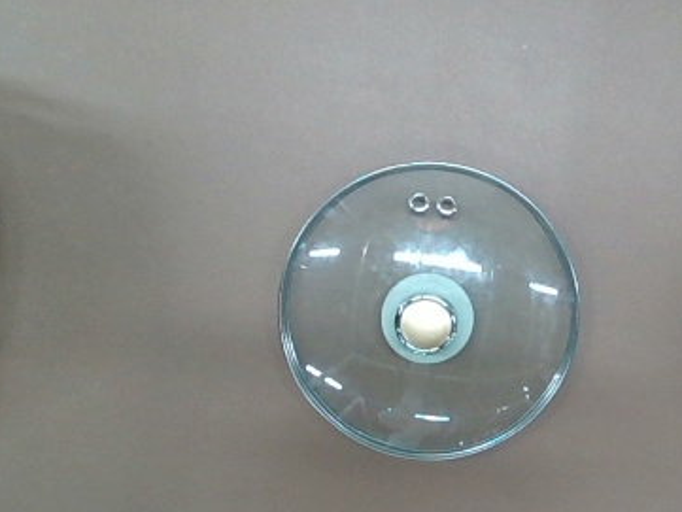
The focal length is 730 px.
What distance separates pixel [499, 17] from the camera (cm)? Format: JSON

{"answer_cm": 55.7}

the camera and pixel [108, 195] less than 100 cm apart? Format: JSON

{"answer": true}

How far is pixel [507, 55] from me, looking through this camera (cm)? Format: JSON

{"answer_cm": 55.8}

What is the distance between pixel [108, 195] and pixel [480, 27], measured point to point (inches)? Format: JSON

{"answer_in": 12.5}

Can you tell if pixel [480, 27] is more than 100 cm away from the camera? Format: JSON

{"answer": false}

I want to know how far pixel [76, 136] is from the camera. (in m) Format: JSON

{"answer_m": 0.608}

